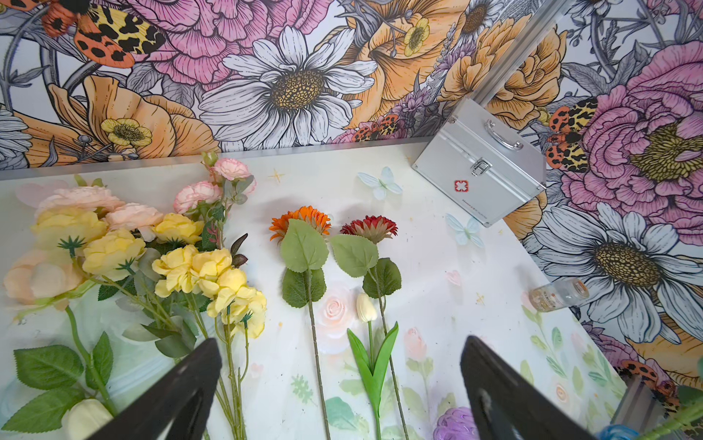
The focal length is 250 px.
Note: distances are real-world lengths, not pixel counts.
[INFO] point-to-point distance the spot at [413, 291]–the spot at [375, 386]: 17.8cm
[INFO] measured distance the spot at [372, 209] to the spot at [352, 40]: 30.6cm
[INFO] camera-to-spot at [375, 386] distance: 35.4cm
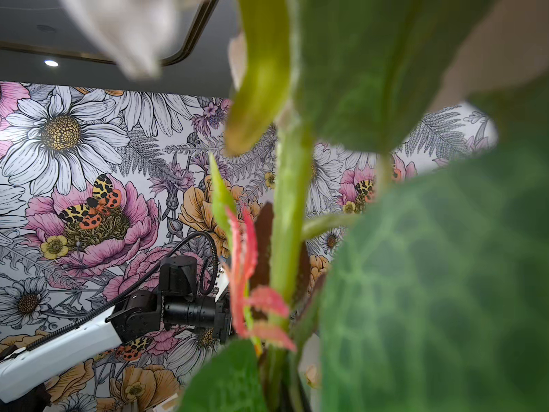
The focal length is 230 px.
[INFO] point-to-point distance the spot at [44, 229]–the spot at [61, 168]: 15.2cm
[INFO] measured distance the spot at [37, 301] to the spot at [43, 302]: 1.2cm
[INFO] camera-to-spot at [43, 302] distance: 57.0cm
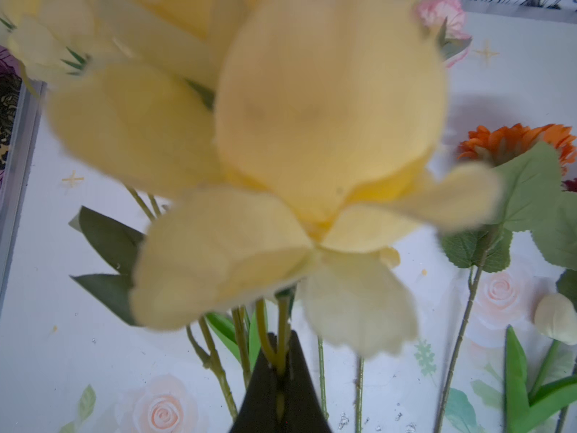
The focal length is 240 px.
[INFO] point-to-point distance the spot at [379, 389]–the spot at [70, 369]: 32.4cm
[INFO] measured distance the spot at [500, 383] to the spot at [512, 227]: 15.8cm
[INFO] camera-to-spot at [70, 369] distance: 25.2cm
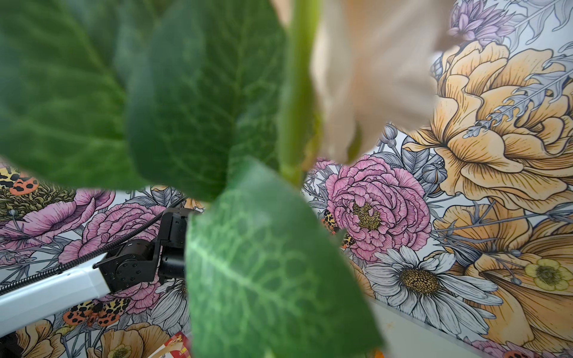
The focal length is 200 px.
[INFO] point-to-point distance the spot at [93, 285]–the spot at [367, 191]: 68.6cm
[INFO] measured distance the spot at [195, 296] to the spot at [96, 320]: 81.5cm
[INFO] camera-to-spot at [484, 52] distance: 39.1cm
